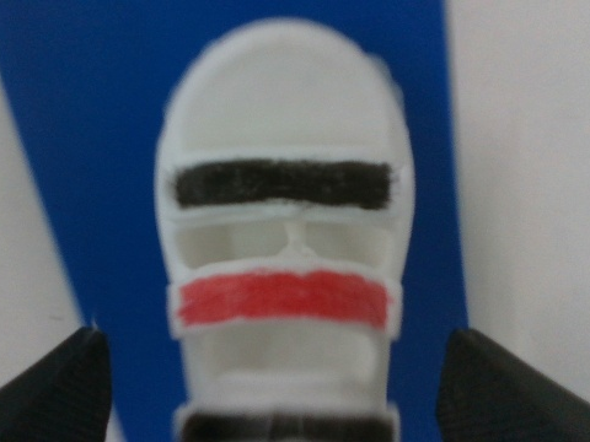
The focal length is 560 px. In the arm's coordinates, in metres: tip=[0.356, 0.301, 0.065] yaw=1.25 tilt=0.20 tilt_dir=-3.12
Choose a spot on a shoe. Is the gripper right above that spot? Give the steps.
Shoe: pixel (280, 184)
Spot straight below the gripper: (275, 367)
Error right in the picture ≈ 0.000 m
Error up in the picture ≈ 0.039 m
Picture right, in the arm's axes = (cos(yaw), sin(yaw)) = (cos(1.25), sin(1.25)) = (0.315, 0.949)
Picture up, in the arm's axes = (-sin(yaw), cos(yaw)) = (-0.949, 0.315)
Move = error right × picture right + error up × picture up = 0.000 × (0.315, 0.949) + 0.039 × (-0.949, 0.315) = (-0.037, 0.012) m
Goal = tip + move = (0.356, 0.301) + (-0.037, 0.012) = (0.319, 0.313) m
Length of the move = √((-0.037)² + 0.012²) = 0.039 m
Lined up (within 0.02 m)? 0.039 ≥ 0.02, so no
